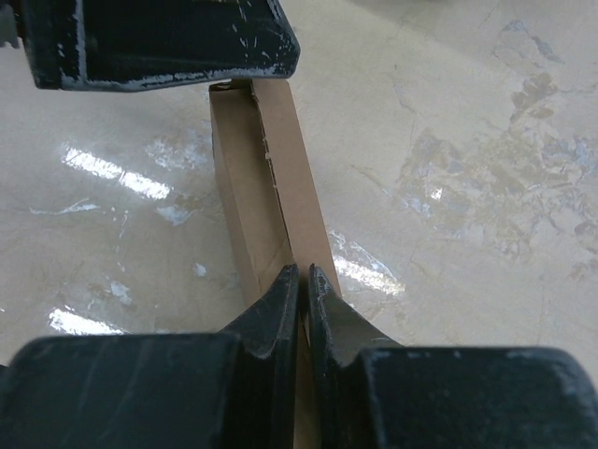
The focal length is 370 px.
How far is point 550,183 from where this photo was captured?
351mm

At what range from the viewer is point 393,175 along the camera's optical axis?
324mm

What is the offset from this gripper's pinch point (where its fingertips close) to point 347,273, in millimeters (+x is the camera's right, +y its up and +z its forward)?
(35, -18, 153)

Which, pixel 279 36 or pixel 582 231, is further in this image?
pixel 582 231

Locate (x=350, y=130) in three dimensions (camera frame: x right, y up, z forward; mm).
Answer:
(39, 88, 324)

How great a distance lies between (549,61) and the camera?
14.78 inches

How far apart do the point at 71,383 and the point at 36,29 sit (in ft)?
0.27

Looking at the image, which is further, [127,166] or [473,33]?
[473,33]

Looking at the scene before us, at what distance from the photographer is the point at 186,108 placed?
301mm

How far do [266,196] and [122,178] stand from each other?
6.91 inches

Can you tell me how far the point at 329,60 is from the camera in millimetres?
331

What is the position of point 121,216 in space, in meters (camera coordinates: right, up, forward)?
(-0.142, 0.010, 0.279)

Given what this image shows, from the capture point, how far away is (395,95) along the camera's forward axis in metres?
0.34

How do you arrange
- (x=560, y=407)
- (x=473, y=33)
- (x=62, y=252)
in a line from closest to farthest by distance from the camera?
(x=560, y=407) < (x=62, y=252) < (x=473, y=33)

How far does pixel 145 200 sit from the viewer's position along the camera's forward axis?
0.28 meters

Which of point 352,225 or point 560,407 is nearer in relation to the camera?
point 560,407

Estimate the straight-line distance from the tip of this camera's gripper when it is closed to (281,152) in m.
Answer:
0.05

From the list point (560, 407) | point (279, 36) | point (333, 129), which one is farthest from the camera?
point (333, 129)

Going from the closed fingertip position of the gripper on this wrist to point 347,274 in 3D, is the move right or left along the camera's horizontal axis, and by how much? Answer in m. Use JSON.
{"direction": "right", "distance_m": 0.035}

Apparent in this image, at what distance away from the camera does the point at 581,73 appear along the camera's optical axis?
1.247 feet

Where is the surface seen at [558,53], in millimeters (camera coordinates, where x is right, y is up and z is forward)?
(263, 184, 379)

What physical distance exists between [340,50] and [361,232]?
0.17 m

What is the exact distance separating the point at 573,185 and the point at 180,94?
37.5 centimetres

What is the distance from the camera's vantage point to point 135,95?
0.30 m

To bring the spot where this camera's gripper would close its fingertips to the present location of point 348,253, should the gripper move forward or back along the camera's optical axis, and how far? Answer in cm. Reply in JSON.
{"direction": "forward", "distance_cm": 15.6}

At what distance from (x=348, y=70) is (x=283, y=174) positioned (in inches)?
8.68

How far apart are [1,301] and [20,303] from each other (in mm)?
12
